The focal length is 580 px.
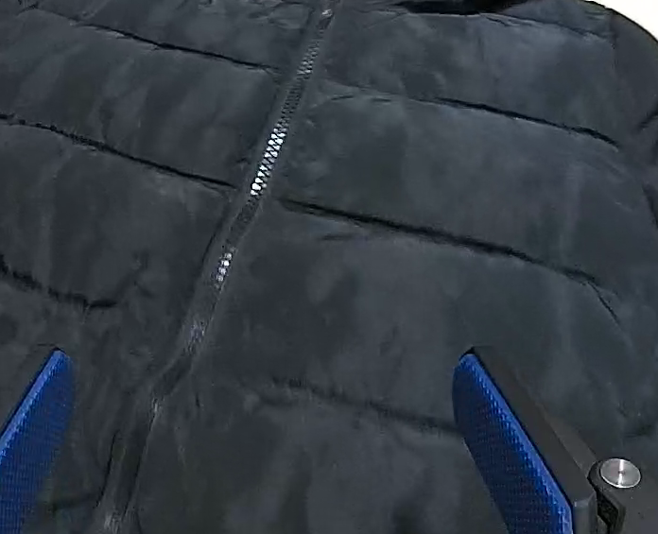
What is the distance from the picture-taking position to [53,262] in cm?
22.0

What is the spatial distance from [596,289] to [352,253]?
10.7cm

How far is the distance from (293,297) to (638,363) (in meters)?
0.147

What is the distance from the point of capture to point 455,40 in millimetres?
298

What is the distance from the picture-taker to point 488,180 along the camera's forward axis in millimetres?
256

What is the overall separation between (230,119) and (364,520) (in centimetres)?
18.9

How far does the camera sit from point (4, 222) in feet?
0.730

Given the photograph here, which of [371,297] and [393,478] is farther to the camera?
[371,297]

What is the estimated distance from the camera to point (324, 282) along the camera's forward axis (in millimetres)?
227

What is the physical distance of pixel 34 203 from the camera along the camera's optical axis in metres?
0.230

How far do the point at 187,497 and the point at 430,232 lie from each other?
14.1 centimetres

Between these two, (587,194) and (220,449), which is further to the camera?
(587,194)

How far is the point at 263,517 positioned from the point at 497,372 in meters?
0.102

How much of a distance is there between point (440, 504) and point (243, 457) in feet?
0.218

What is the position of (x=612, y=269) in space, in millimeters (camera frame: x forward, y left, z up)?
(236, -125, -4)

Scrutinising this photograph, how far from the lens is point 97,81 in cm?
27.0

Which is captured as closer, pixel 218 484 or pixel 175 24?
pixel 218 484

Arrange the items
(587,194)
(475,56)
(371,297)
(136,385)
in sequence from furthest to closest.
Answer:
(475,56) > (587,194) > (371,297) > (136,385)

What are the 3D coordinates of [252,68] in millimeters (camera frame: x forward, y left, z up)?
(287, 38, 103)

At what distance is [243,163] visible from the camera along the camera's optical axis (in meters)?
0.259

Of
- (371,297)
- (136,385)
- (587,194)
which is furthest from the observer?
(587,194)

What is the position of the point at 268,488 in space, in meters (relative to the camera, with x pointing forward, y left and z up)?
(0.179, 0.018, -0.072)

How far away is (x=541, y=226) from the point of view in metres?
0.244
